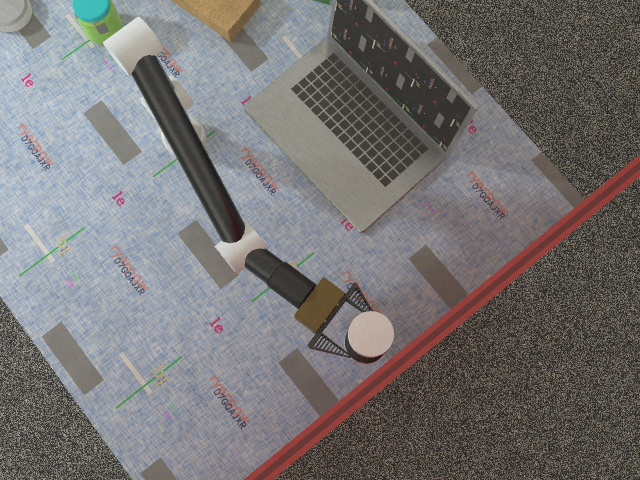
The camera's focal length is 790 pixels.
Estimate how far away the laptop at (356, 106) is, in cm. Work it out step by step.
Physical size ≈ 33.1 cm
Edges: (305, 55), (426, 176)
Size in pixels = √((426 - 305)² + (176 - 55)²) = 171 px
Distance from the camera = focal length · physical size / size in pixels = 790 · 33.1 / 171 = 152.9 cm
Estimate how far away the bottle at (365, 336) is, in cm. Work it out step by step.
Physical size ≈ 6.4 cm
Edges: (349, 328), (388, 347)
Size in pixels = √((388 - 349)² + (347 - 328)²) = 43 px
Distance from the camera = focal length · physical size / size in pixels = 790 · 6.4 / 43 = 117.6 cm
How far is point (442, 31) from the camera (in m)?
2.446
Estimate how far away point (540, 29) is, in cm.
244.7
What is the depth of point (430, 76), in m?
1.336
